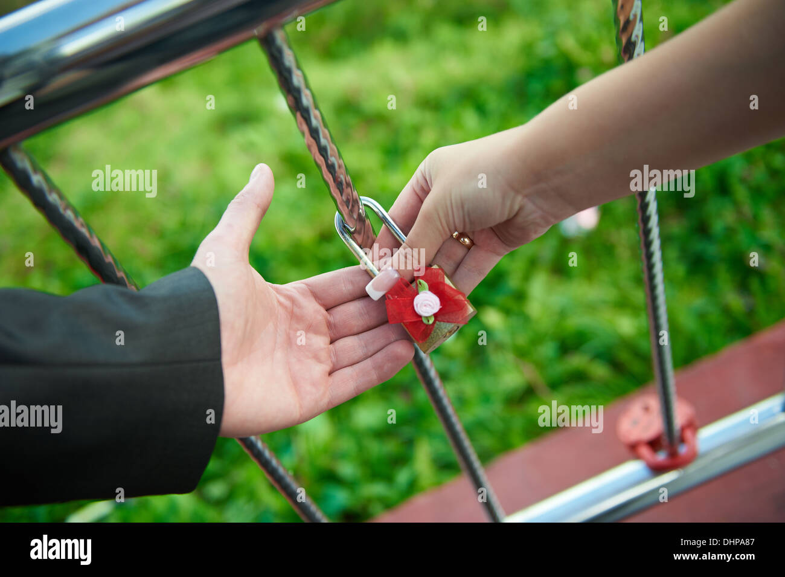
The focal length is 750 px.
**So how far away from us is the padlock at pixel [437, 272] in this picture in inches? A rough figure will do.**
Roughly 18 inches.

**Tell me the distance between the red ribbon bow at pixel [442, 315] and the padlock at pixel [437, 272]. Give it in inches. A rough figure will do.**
Roughly 1 inch.

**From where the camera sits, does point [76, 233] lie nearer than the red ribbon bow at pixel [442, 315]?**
Yes.

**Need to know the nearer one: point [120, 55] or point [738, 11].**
Point [120, 55].

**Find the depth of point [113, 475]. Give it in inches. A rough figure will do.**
Roughly 15 inches.

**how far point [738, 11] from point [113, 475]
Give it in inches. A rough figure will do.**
Roughly 15 inches.

